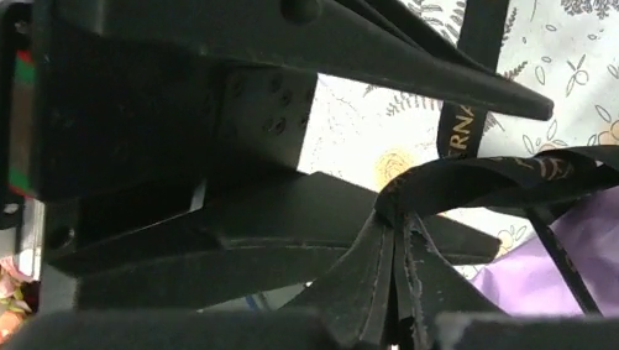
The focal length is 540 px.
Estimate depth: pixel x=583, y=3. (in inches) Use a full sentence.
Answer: The estimated depth of pixel x=583, y=3 from the camera is 9.2 inches.
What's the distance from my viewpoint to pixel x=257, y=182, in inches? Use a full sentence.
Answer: The estimated depth of pixel x=257, y=182 from the camera is 7.0 inches.
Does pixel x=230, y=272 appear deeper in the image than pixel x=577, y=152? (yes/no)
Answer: No
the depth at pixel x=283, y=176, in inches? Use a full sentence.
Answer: From the viewpoint of this photo, pixel x=283, y=176 is 7.3 inches away.
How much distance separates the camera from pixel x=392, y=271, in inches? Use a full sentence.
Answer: The estimated depth of pixel x=392, y=271 from the camera is 3.8 inches.
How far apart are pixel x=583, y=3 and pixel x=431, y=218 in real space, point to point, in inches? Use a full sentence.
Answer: The direct distance between pixel x=583, y=3 and pixel x=431, y=218 works out to 5.8 inches.
